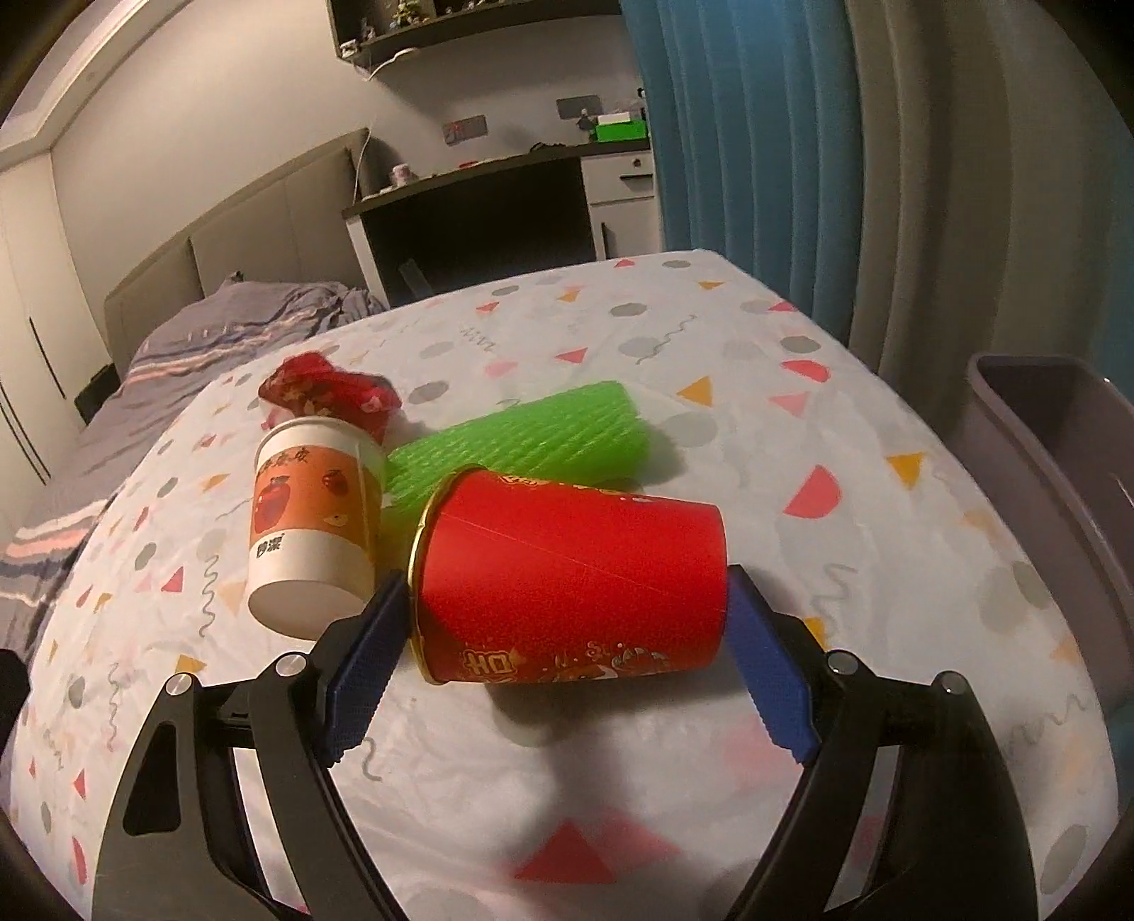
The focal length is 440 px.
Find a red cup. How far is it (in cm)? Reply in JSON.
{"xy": [574, 581], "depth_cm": 10.6}
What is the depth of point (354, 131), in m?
1.15
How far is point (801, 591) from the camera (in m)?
0.14
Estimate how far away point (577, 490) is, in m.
0.13
